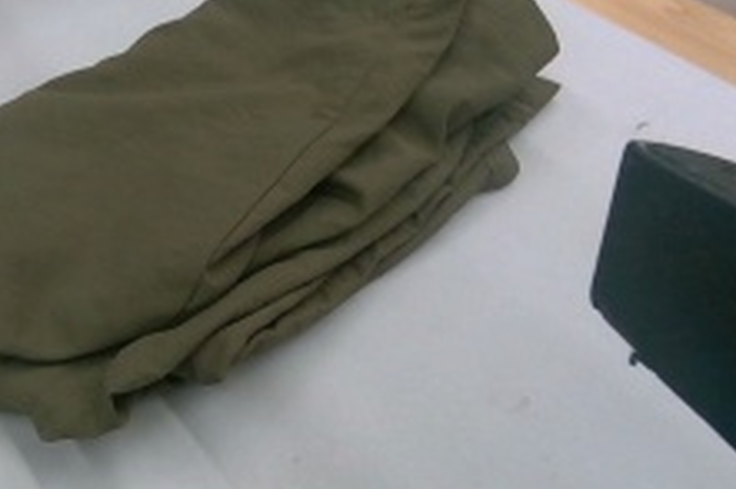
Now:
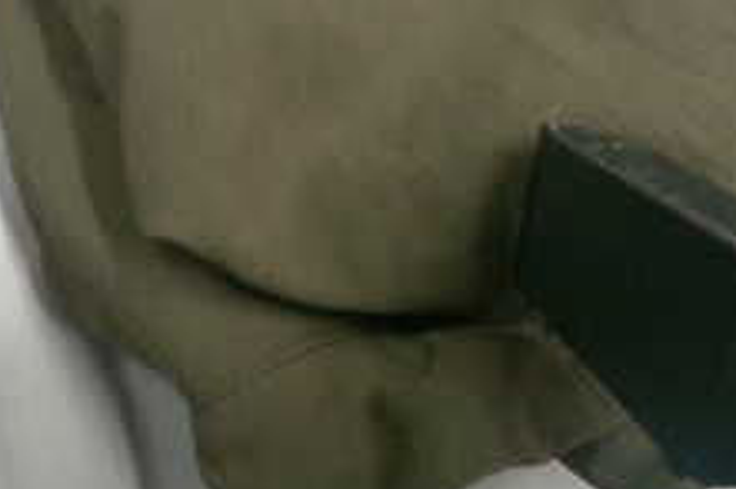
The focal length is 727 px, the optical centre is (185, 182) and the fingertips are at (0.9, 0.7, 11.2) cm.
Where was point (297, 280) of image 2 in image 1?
[53, 343]
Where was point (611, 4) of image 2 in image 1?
[174, 192]
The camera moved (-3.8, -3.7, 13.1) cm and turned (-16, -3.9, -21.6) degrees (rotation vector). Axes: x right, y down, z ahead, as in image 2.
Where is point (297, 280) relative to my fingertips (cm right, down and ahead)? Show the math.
Same point in image 1: (53, 343)
Lens distortion: small
Corrected for the turn = (53, 343) rotated by (16, 3.9, 21.6) degrees = (93, 92)
Parallax in x = 93 − 297 = -204 px
Pixels from centre = 93 − 185 = -92 px
Depth = (focal length × move right − pixels from centre × move ahead) / parallax = (727 × (-3.8) − (-92) × 13.1) / (-204) = (-2762.6 − (-1205.2)) / (-204) = -1557.4 / (-204) = 7.6 cm
Right of the camera = (x − centre x) × depth / focal length = (297 − 185) × 7.6 / 727 = 1.2 cm
Down from the camera = (y − centre y) × depth / focal length = (280 − 182) × 7.6 / 727 = 1.0 cm
From the fingertips = (right, down, depth) − fingertips = (1.2, 1.0, 7.6) − (0.9, 0.7, 11.2) = (0.3, 0.3, -3.6) cm
Is that point where the fingertips would close? maybe
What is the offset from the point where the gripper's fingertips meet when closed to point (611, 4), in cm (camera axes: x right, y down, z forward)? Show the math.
Same point in image 1: (174, 192)
Lens distortion: small
Corrected for the turn = (174, 192) rotated by (16, 3.9, 21.6) degrees = (259, -6)
Parallax in x = 259 − 611 = -352 px
Pixels from centre = 259 − 185 = 74 px
Depth = (focal length × move right − pixels from centre × move ahead) / parallax = (727 × (-3.8) − 74 × 13.1) / (-352) = (-2762.6 − 969.4) / (-352) = -3732 / (-352) = 10.6 cm
Right of the camera = (x − centre x) × depth / focal length = (611 − 185) × 10.6 / 727 = 6.2 cm
Down from the camera = (y − centre y) × depth / focal length = (4 − 182) × 10.6 / 727 = -2.6 cm
From the fingertips = (right, down, depth) − fingertips = (6.2, -2.6, 10.6) − (0.9, 0.7, 11.2) = (5.3, -3.3, -0.6) cm
Is that point where the fingertips would close? no
